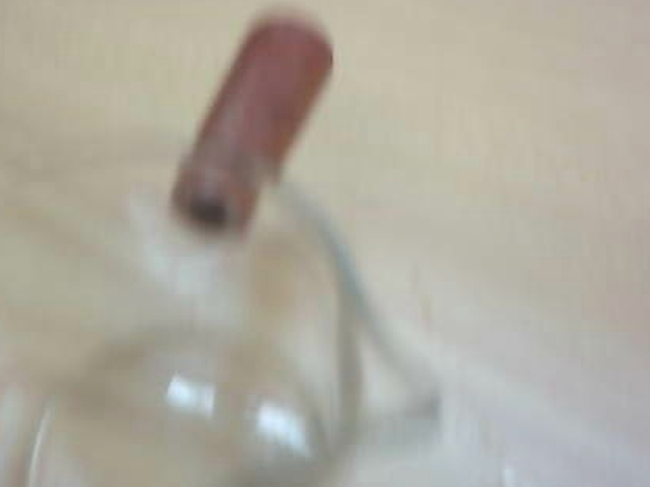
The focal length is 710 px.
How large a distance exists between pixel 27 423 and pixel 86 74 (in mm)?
101

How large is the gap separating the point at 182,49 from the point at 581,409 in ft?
0.448

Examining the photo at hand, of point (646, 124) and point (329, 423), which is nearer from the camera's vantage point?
point (329, 423)

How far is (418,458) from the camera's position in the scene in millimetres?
127

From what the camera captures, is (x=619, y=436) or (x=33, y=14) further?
(x=33, y=14)

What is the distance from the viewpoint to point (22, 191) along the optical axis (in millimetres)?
164

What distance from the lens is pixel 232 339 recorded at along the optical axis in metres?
0.140

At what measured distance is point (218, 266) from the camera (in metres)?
0.151

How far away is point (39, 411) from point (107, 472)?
0.74 inches

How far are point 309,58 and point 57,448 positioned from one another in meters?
0.084

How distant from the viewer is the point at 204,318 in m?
0.143

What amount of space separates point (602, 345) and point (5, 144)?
0.471ft

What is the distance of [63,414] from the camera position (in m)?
0.130

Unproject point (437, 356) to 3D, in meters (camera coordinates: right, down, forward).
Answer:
(0.021, 0.022, 0.139)

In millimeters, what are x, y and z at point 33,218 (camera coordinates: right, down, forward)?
(-67, -6, 159)

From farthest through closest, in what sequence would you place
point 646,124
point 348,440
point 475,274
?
point 646,124
point 475,274
point 348,440

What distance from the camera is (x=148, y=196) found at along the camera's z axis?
16.3cm

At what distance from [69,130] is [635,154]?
5.38 inches

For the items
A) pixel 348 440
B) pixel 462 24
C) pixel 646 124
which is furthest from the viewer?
pixel 462 24

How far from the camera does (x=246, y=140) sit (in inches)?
4.58

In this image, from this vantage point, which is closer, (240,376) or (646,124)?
(240,376)

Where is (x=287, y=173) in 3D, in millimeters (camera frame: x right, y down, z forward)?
(-9, -17, 168)

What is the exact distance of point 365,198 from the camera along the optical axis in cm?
16.4
